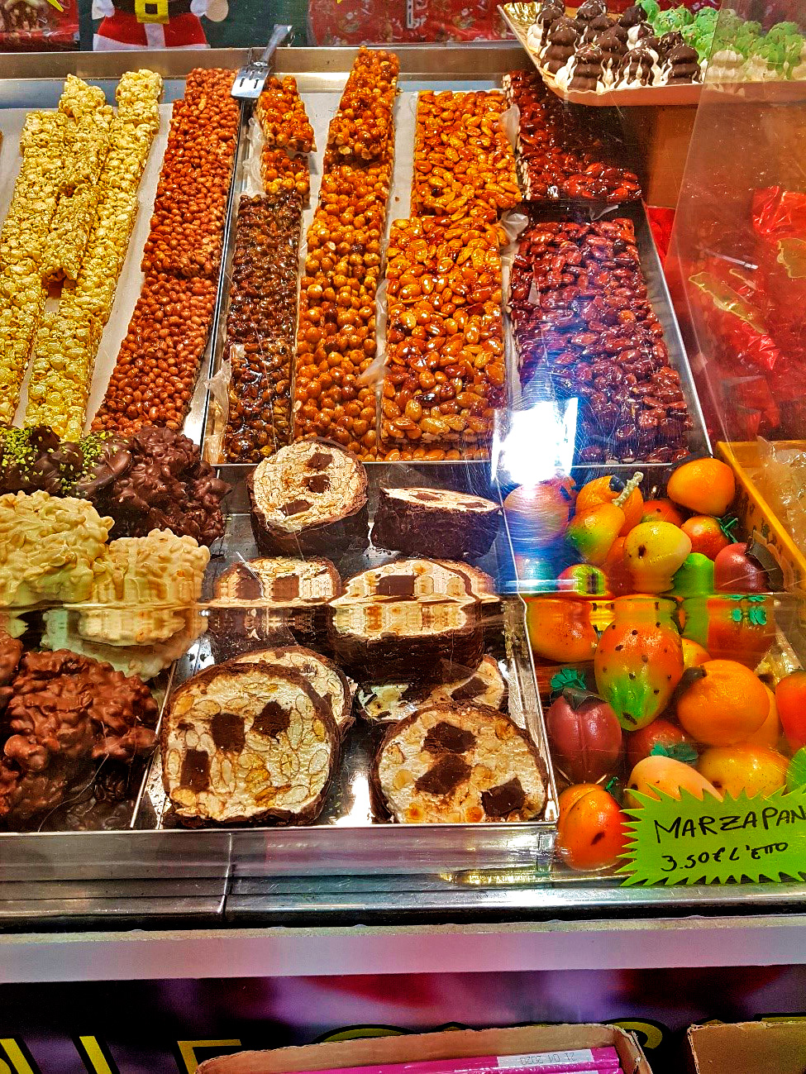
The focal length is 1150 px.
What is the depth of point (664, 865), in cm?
53.0
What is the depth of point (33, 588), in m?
0.56
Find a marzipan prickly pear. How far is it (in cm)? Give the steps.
Location: (639, 660)
Edge pixels: (631, 730), (645, 596)
Size in pixels = √((645 − 631)² + (730 − 596)²) = 135 px
Actual size ≈ 6.5 cm
Depth = focal length × actual size ÷ size in pixels = 1150 × 6.5 ÷ 135 = 55.4 cm
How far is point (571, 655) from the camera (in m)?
0.57
